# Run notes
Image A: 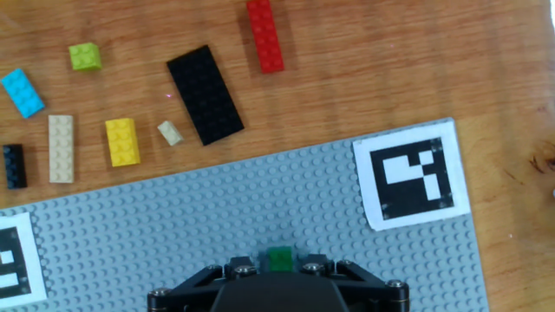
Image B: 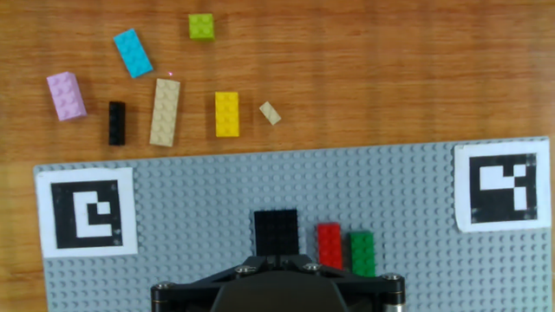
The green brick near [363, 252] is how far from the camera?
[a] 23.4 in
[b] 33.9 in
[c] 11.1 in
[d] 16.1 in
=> [c]
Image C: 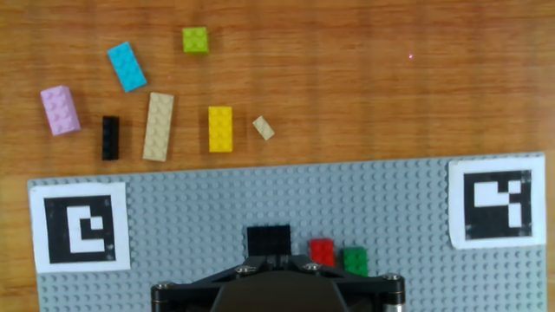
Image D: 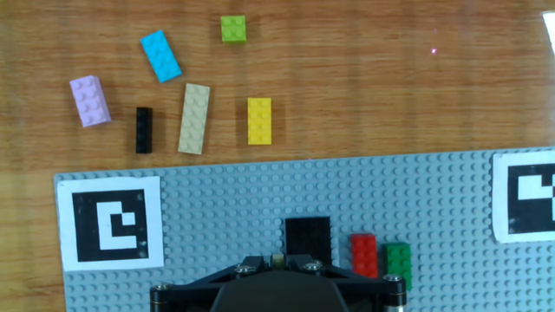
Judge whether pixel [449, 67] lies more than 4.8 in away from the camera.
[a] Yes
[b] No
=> [a]
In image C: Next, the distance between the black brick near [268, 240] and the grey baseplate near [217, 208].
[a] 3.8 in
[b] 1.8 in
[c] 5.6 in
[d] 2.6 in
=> [b]
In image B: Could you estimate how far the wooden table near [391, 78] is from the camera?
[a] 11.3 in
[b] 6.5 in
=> [a]
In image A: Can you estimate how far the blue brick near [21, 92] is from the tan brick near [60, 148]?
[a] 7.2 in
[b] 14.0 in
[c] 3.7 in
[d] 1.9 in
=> [d]
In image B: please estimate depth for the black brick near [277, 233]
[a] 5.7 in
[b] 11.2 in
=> [b]
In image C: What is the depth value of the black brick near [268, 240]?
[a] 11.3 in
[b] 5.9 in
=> [a]
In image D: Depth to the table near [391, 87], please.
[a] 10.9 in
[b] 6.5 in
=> [a]
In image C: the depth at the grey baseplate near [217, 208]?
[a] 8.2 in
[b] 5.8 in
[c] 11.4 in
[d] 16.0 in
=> [c]
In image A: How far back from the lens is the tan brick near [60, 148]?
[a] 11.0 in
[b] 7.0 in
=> [a]
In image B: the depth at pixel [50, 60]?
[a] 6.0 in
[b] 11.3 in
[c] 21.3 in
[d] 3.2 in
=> [b]
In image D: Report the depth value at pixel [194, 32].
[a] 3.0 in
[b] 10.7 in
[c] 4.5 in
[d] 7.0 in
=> [b]
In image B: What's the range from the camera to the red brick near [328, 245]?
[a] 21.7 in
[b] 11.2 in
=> [b]
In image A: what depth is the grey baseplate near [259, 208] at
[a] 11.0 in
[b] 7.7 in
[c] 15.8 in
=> [a]
